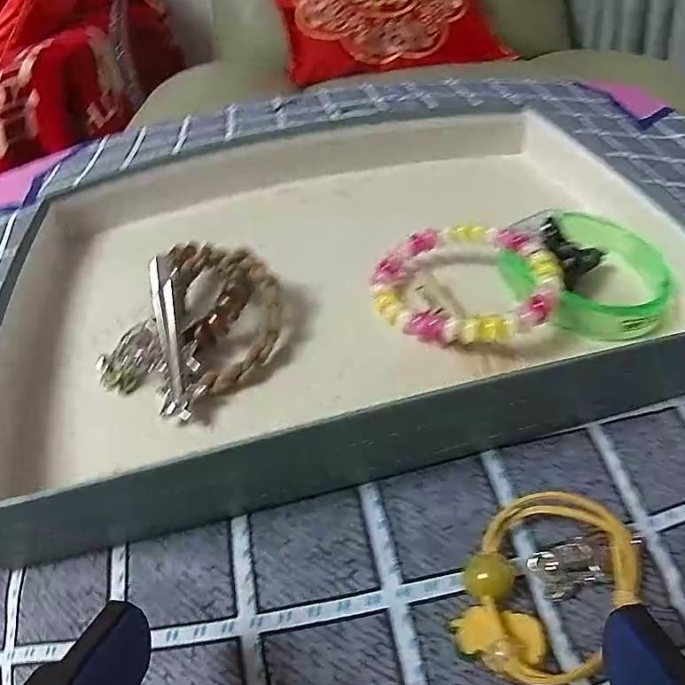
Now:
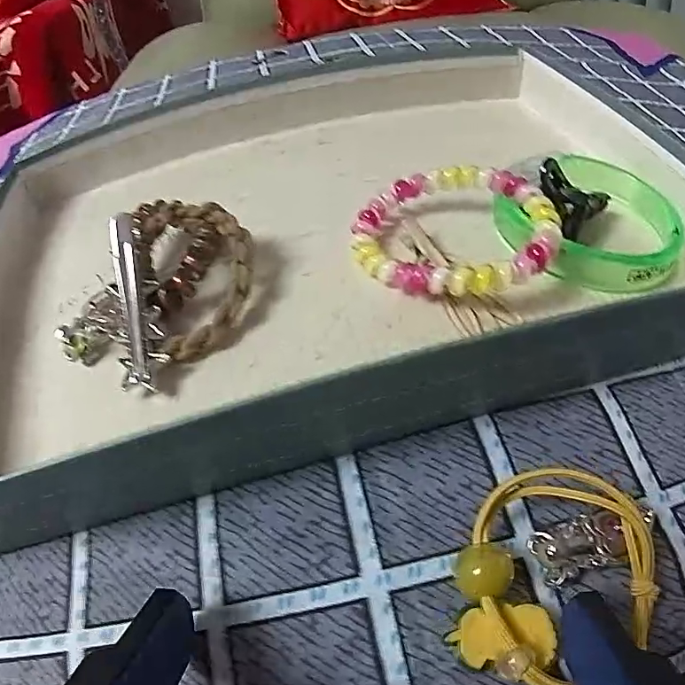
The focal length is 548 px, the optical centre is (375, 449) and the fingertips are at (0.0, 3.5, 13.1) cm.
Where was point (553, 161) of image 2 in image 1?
[554, 218]
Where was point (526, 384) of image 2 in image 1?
[528, 423]
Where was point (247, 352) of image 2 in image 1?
[277, 387]
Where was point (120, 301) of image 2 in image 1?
[157, 336]
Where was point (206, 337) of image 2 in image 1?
[239, 372]
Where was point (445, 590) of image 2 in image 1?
[456, 604]
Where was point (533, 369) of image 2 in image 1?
[533, 409]
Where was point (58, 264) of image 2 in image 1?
[89, 296]
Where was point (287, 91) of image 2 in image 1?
[306, 143]
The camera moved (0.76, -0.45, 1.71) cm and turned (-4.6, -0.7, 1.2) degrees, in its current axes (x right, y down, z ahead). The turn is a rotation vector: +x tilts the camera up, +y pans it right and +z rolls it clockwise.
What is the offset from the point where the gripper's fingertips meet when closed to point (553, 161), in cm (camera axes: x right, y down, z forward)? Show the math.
Same point in image 1: (554, 218)
Lens distortion: too large to triangulate
Depth by eye ≈ 17.4 cm
Right of the camera ≈ 6.6 cm
Down from the camera ≈ -10.6 cm
Offset = (right, down, depth) − fingertips = (6.6, -10.6, 17.4) − (0.0, 3.5, 13.1) = (6.6, -14.1, 4.3) cm
Is that point where the fingertips would close? no
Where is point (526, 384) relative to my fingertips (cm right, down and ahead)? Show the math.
Same point in image 1: (528, 423)
Lens distortion: small
Corrected for the turn = (528, 423) rotated by (4.6, 0.7, -1.2) degrees = (535, 375)
Parallax in x = 535 − 526 = 9 px, too small to triangulate
Depth by eye ≈ 14.2 cm
Right of the camera ≈ 4.1 cm
Down from the camera ≈ -1.8 cm
Offset = (right, down, depth) − fingertips = (4.1, -1.8, 14.2) − (0.0, 3.5, 13.1) = (4.1, -5.3, 1.1) cm
Is that point where the fingertips would close? no
